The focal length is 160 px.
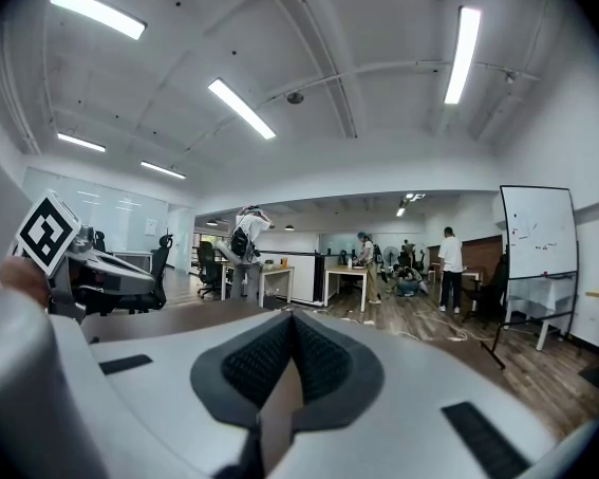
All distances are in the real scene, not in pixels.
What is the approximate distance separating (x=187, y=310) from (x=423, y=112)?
3.829m

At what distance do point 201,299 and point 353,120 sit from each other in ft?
14.413

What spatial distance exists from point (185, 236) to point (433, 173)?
6.849 metres

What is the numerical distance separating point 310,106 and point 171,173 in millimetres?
3550

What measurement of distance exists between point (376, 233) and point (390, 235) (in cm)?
48.5

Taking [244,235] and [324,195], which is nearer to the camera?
[244,235]

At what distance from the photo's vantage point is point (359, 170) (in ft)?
8.909

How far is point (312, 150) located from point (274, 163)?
0.979 m

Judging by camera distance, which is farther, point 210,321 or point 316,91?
point 316,91

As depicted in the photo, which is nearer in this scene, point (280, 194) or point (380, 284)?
point (280, 194)

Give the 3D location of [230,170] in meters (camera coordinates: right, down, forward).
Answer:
(-2.006, -2.011, 4.199)

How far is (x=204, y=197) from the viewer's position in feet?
15.550

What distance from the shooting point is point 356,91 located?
1823mm

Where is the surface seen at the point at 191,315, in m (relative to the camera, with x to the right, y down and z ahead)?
(-0.469, 0.340, 0.582)

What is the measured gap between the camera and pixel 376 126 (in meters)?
2.463

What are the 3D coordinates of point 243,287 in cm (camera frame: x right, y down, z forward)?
(-81.5, 70.3, 221.4)

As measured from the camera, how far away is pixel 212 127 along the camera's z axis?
2.824m

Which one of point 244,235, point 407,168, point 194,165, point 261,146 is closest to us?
point 244,235

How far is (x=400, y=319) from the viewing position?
84.81 inches

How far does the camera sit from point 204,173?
15.345ft

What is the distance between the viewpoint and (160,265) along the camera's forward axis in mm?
1367

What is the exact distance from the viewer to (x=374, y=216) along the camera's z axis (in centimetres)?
532.4

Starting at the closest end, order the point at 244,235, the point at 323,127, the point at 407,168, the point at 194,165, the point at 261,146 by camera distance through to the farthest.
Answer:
the point at 244,235, the point at 407,168, the point at 323,127, the point at 261,146, the point at 194,165
